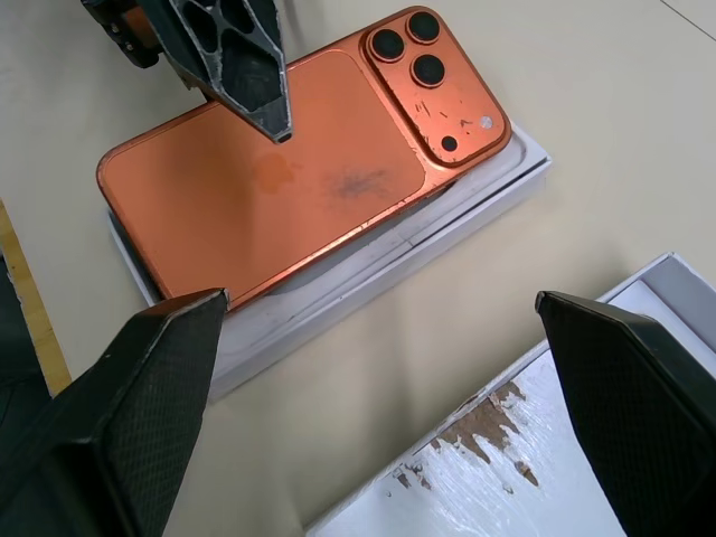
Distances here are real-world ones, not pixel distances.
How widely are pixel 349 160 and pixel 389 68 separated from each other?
0.048 m

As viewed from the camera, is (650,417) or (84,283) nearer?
(650,417)

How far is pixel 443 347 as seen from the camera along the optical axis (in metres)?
0.185

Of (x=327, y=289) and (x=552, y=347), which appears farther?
(x=327, y=289)

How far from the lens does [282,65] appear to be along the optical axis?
0.338 feet

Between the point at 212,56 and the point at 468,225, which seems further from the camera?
the point at 468,225

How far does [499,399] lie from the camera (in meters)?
0.174

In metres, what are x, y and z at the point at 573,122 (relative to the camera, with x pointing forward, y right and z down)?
(0.231, 0.117, -0.077)

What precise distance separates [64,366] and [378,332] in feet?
0.424

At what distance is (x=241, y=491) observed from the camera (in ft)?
0.539

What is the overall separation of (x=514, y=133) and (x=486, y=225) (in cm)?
5.1

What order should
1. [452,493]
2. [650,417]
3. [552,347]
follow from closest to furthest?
[650,417], [552,347], [452,493]

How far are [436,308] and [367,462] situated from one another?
0.069 metres

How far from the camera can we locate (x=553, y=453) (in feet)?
0.544

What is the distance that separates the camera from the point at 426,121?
194 mm

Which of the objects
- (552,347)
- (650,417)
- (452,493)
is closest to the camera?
(650,417)

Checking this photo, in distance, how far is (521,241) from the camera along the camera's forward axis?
8.04 inches

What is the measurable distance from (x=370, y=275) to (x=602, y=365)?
4.85 inches

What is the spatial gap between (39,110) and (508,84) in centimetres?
26.3

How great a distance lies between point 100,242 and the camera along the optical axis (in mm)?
210

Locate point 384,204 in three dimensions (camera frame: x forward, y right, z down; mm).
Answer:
(186, 13, -27)

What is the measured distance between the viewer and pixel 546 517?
15.8 centimetres

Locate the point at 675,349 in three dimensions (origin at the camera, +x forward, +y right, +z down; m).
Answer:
(0.067, 0.050, 0.013)
